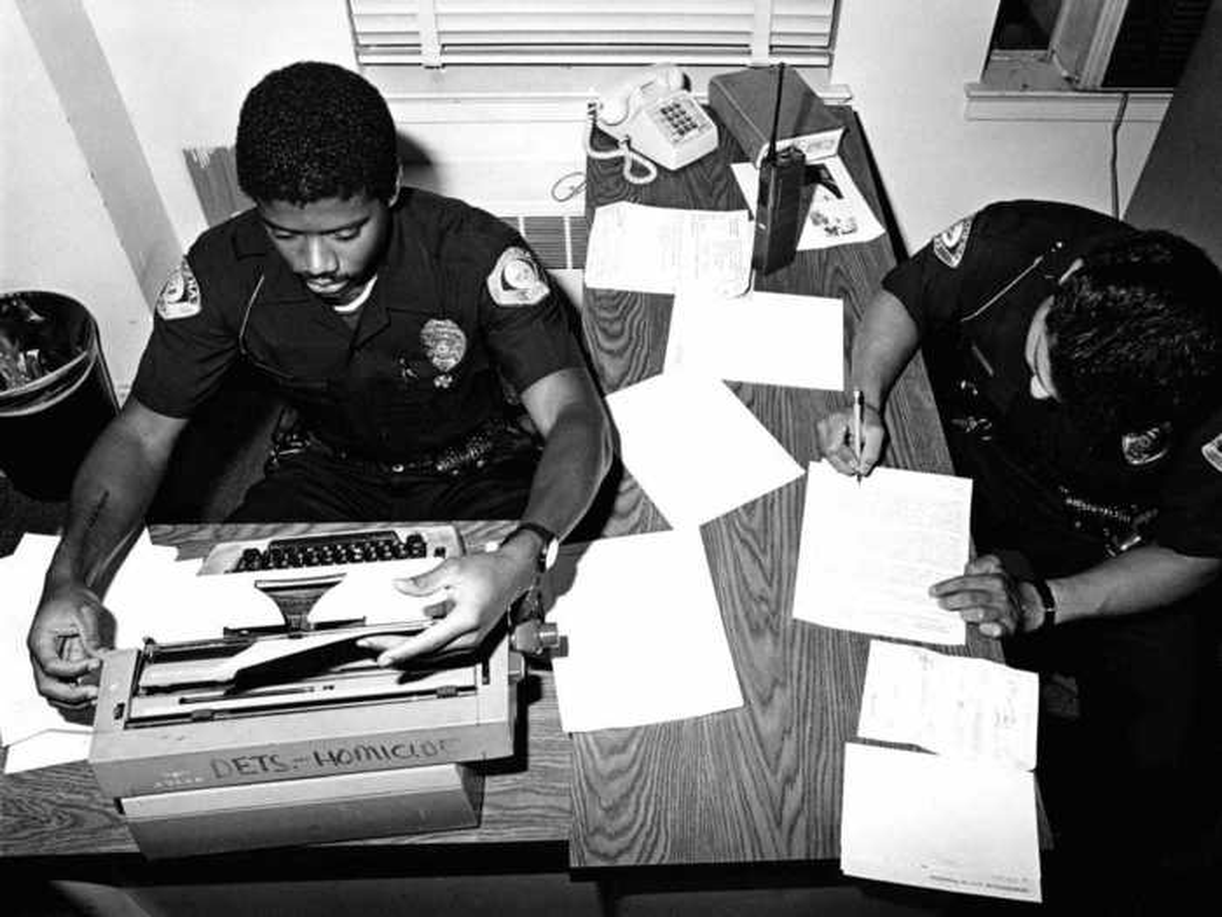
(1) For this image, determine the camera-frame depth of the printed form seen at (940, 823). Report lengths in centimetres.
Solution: 135 centimeters
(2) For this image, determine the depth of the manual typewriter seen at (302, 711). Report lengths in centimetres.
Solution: 124 centimeters
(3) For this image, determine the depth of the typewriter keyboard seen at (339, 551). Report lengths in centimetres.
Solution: 145 centimeters
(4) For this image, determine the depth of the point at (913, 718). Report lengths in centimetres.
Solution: 142 centimeters
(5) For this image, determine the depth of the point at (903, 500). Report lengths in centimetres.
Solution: 162 centimeters
